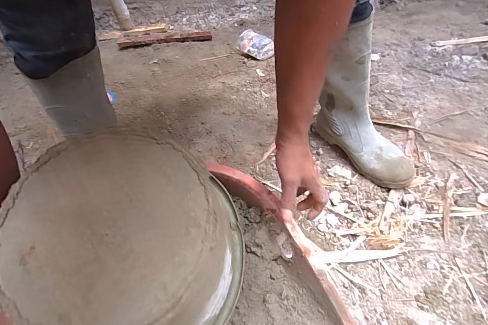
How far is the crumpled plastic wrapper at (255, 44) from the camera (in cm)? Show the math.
Edges: (238, 38), (273, 54)
Actual size ≈ 15.2 cm
Apparent size = sqrt((273 - 238)^2 + (54 - 38)^2) = 38 px
Focal length ≈ 290 px
Depth = focal length * actual size / apparent size = 290 * 15.2 / 38 = 116.0 cm
